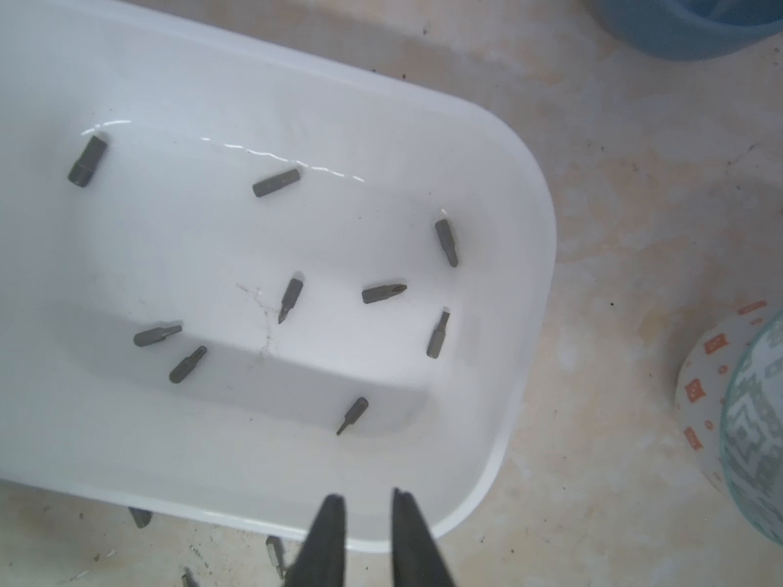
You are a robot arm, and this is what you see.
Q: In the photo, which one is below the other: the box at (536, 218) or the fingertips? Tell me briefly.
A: In the photo, the fingertips are below the box at (536, 218).
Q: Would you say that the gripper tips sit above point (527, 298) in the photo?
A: No.
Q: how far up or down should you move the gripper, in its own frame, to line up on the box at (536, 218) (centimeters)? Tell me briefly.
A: You'd move 6.0cm up.
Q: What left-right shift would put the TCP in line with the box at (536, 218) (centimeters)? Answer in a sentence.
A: Laterally, the box at (536, 218) lies away from the gripper tips by 6.2cm right.
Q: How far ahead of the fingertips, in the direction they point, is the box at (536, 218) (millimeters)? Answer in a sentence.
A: To be level with the box at (536, 218), the gripper must still advance 64mm.
